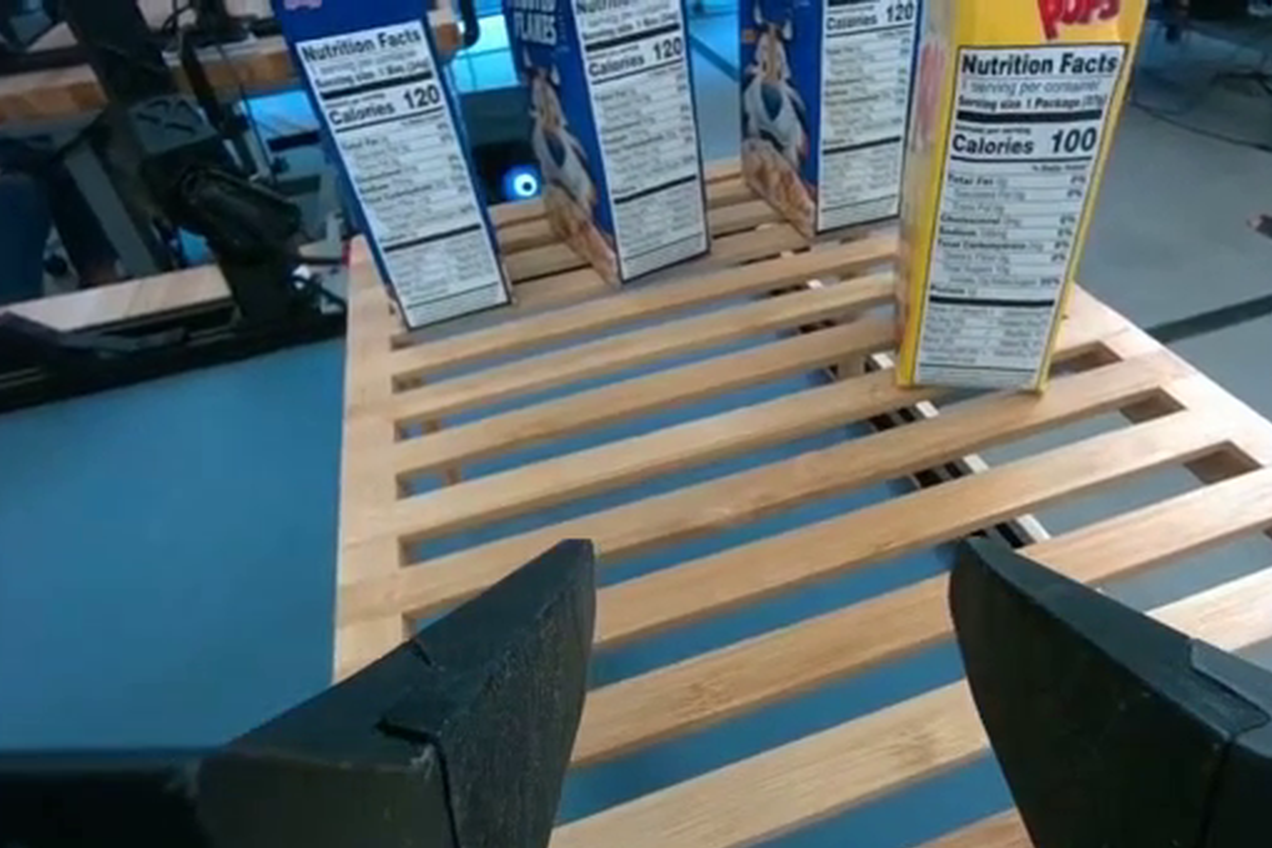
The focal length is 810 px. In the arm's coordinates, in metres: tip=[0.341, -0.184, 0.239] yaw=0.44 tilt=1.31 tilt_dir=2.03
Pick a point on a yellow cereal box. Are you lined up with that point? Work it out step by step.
Yellow cereal box: pixel (1023, 71)
Going straight down, the gripper lands at: (790, 828)
Offset right in the image ~ 0.059 m
Offset up in the image ~ 0.111 m
Image right, in the arm's axes = (cos(yaw), sin(yaw)) = (cos(0.44), sin(0.44)) = (0.905, 0.426)
Image up, in the arm's axes = (-sin(yaw), cos(yaw)) = (-0.426, 0.905)
Move = offset right * image right + offset up * image up = 0.059 * (0.905, 0.426) + 0.111 * (-0.426, 0.905) = (0.006, 0.126) m
New position = tip + move = (0.341, -0.184) + (0.006, 0.126) = (0.347, -0.058) m
Distance to move = sqrt(0.006**2 + 0.126**2) = 0.126 m
Lined up (within 0.02 m)? 0.126 >= 0.02, so no
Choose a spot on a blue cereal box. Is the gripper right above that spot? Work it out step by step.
Blue cereal box: pixel (362, 48)
Going straight down, the gripper lands at: (790, 828)
Offset right in the image ~ -0.110 m
Offset up in the image ~ 0.179 m
Image right, in the arm's axes = (cos(yaw), sin(yaw)) = (cos(0.44), sin(0.44)) = (0.905, 0.426)
Image up, in the arm's axes = (-sin(yaw), cos(yaw)) = (-0.426, 0.905)
Move = offset right * image right + offset up * image up = -0.110 * (0.905, 0.426) + 0.179 * (-0.426, 0.905) = (-0.176, 0.115) m
New position = tip + move = (0.341, -0.184) + (-0.176, 0.115) = (0.165, -0.069) m
Distance to move = sqrt((-0.176)**2 + 0.115**2) = 0.210 m
Lined up (within 0.02 m)? 0.210 >= 0.02, so no
